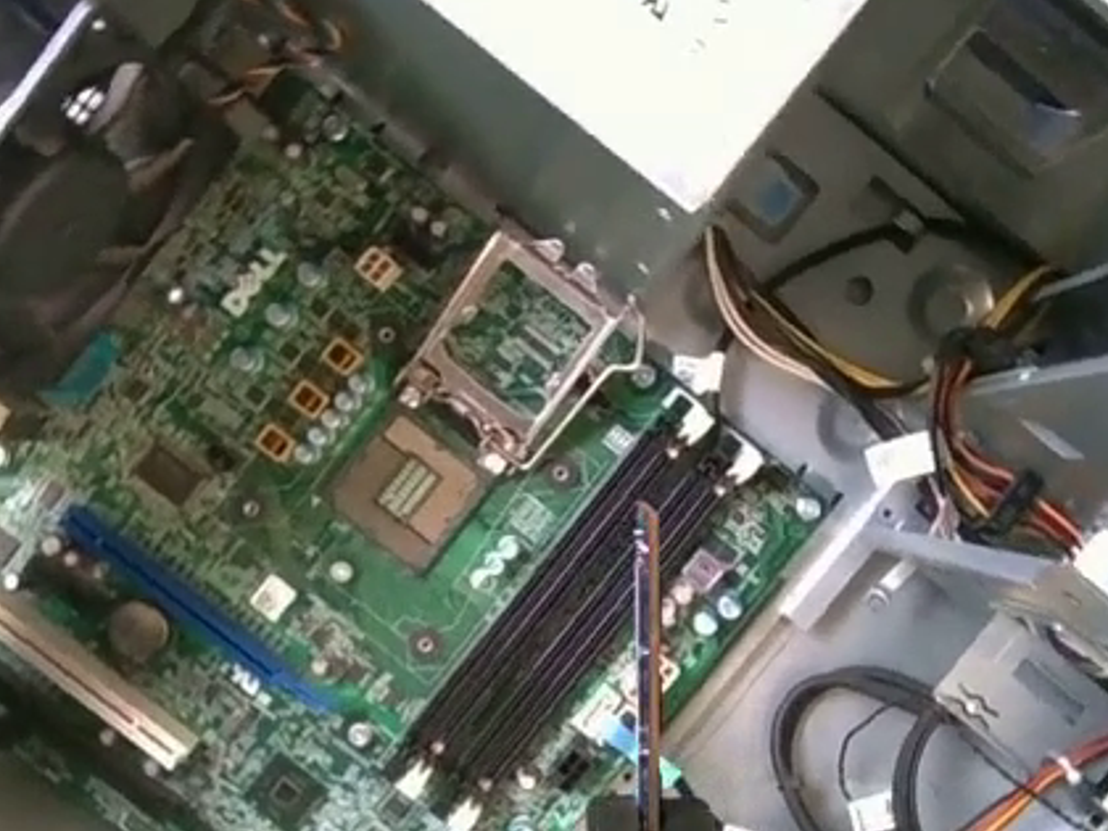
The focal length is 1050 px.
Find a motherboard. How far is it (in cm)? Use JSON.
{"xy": [286, 589], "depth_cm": 35.9}
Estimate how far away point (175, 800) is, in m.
0.361
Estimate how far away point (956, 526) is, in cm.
33.7
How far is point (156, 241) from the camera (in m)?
0.299
